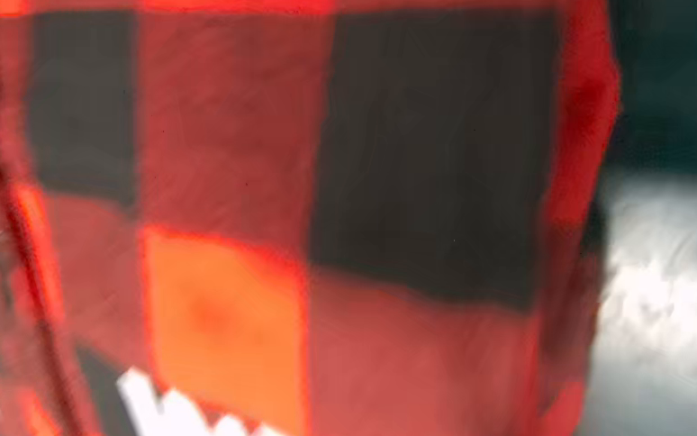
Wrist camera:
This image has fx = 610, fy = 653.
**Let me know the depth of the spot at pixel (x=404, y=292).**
In camera coordinates, the spot at pixel (x=404, y=292) has a depth of 103 mm.

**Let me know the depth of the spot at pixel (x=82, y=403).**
In camera coordinates, the spot at pixel (x=82, y=403) has a depth of 178 mm.

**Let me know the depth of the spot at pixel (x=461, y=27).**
In camera coordinates, the spot at pixel (x=461, y=27) has a depth of 86 mm.

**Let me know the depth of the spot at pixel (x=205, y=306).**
In camera coordinates, the spot at pixel (x=205, y=306) has a depth of 128 mm.

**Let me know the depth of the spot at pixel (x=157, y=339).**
In camera coordinates, the spot at pixel (x=157, y=339) has a depth of 141 mm.

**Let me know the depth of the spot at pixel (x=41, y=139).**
In camera coordinates, the spot at pixel (x=41, y=139) has a depth of 135 mm.

